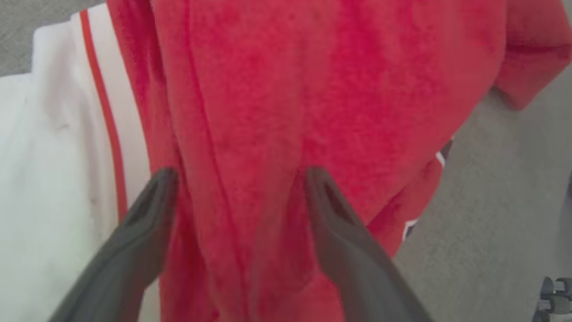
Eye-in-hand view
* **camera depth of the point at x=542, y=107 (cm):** 25
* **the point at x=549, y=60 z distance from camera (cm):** 21
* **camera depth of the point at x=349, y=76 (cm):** 14
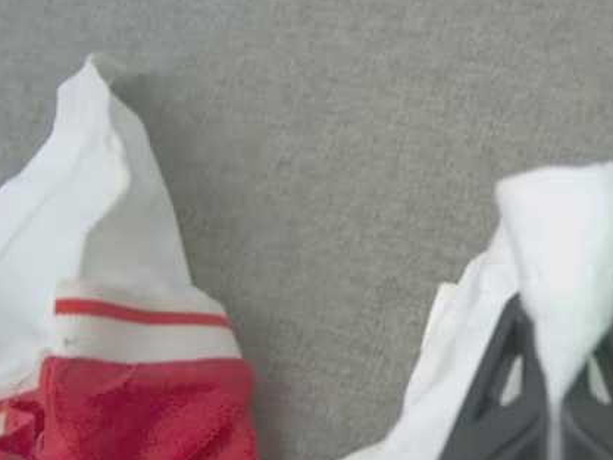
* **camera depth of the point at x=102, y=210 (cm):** 24
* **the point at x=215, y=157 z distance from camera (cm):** 26
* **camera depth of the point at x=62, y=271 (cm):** 24
